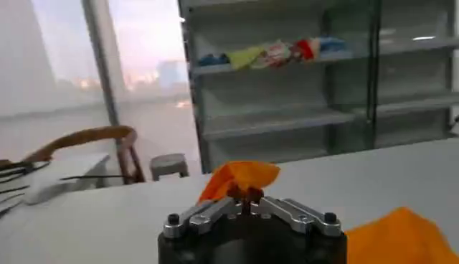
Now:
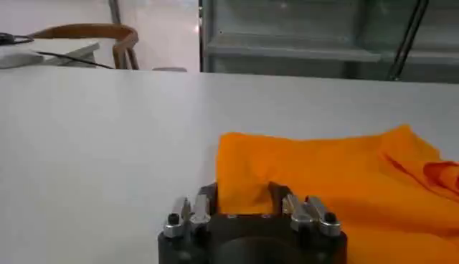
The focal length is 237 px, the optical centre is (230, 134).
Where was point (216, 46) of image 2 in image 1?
[210, 133]
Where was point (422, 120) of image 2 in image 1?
[408, 189]
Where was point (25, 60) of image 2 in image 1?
[56, 190]
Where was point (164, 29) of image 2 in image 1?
[158, 121]
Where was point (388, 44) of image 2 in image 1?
[356, 102]
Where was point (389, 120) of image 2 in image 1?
[383, 195]
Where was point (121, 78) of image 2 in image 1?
[147, 193]
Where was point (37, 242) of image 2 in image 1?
out of view
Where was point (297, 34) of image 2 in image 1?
[277, 106]
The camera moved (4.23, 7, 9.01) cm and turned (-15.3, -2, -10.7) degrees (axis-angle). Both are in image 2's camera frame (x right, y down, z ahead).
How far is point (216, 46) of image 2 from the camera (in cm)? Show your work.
Same point in image 1: (210, 133)
Lens distortion: small
With the camera's turn undone = (210, 133) rotated by (15.3, 2, 10.7) degrees = (224, 65)
Parallax in y = 65 − 46 = 19 px
Pixels from centre = 65 − 134 = -69 px
Depth = (focal length × move down − pixels from centre × move ahead) / parallax = (237 × 7 − (-69) × 9.01) / 19 = (1659 − (-621.69)) / 19 = 2280.69 / 19 = 120.0 cm
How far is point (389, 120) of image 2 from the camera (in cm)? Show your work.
Same point in image 1: (383, 195)
Lens distortion: small
With the camera's turn undone = (383, 195) rotated by (15.3, 2, 10.7) degrees = (379, 159)
Parallax in y = 159 − 120 = 39 px
Pixels from centre = 159 − 134 = 25 px
Depth = (focal length × move down − pixels from centre × move ahead) / parallax = (237 × 7 − 25 × 9.01) / 39 = (1659 − 225.25) / 39 = 1433.75 / 39 = 36.8 cm
